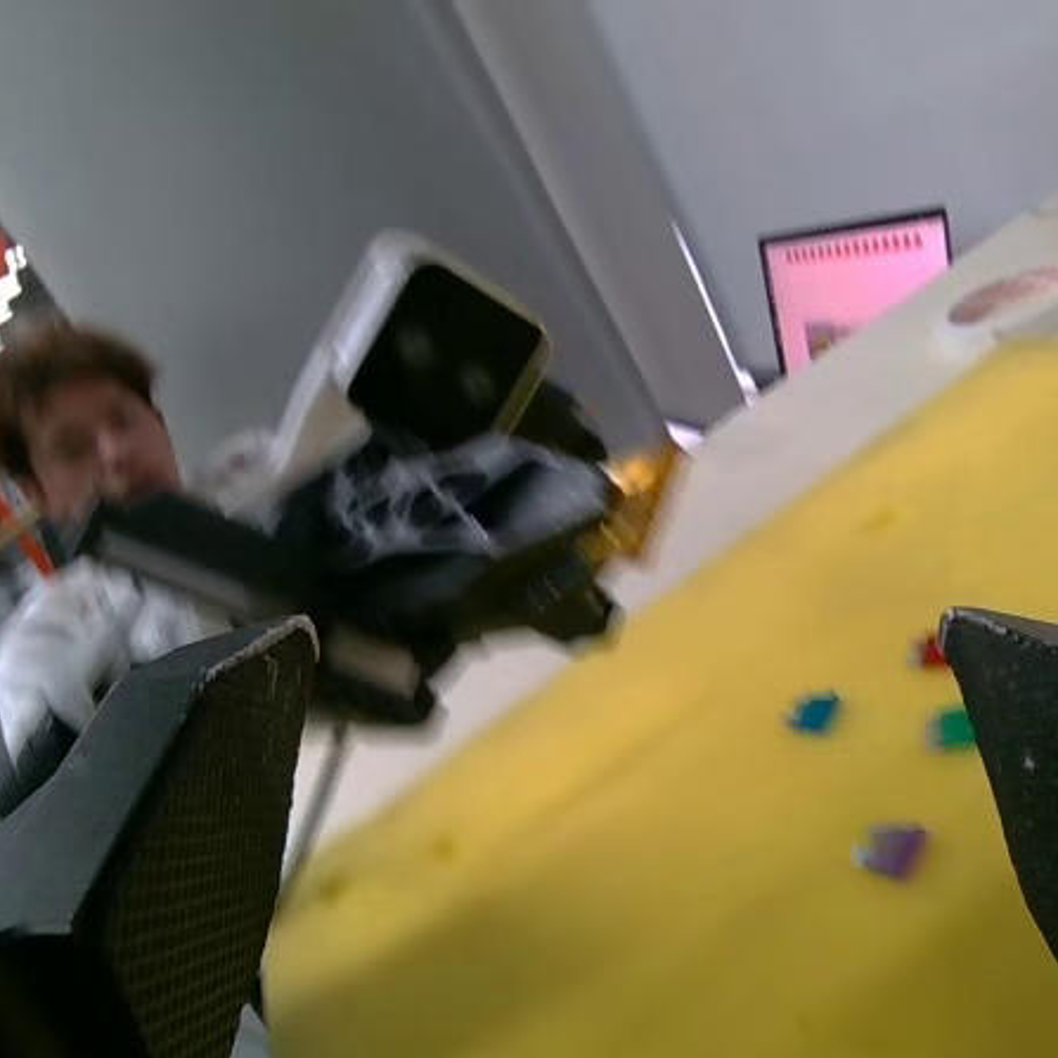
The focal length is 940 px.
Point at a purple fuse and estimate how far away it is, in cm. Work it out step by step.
Location: (891, 850)
Edge pixels: (866, 837), (919, 858)
Span in pixels = √((919 − 866)² + (858 − 837)²) = 57 px
Physical span ≈ 1.7 cm
Depth = focal length × physical span / span in pixels = 940 × 1.7 / 57 = 28.0 cm
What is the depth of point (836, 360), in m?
0.756
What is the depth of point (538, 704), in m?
0.484
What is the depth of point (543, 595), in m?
0.188
